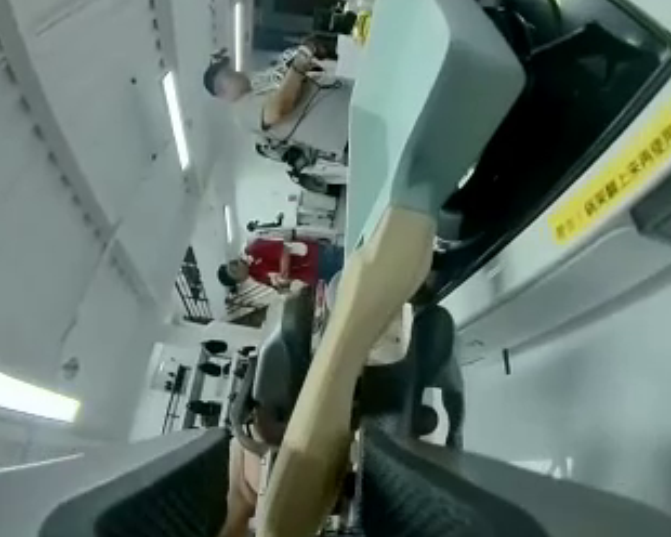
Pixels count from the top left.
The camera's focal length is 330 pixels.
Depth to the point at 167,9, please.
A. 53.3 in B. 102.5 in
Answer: B. 102.5 in
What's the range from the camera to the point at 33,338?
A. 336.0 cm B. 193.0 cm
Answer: B. 193.0 cm
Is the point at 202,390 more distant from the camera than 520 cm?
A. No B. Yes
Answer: A. No
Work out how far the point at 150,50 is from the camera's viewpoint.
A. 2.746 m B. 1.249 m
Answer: A. 2.746 m
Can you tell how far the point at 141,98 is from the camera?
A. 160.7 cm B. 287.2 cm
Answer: B. 287.2 cm
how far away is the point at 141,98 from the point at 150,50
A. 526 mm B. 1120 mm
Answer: A. 526 mm
